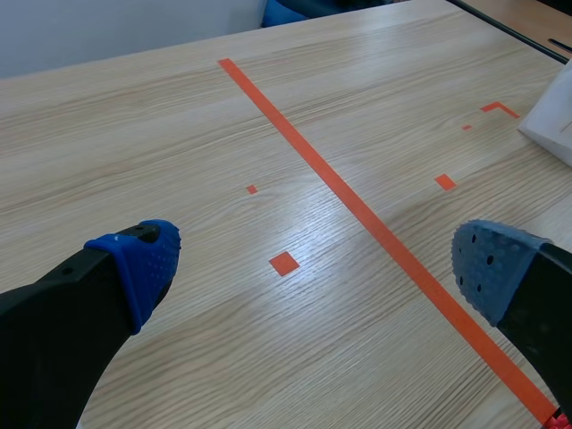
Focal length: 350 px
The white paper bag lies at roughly 0.412 m from the camera.
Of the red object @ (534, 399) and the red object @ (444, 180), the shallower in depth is the red object @ (534, 399).
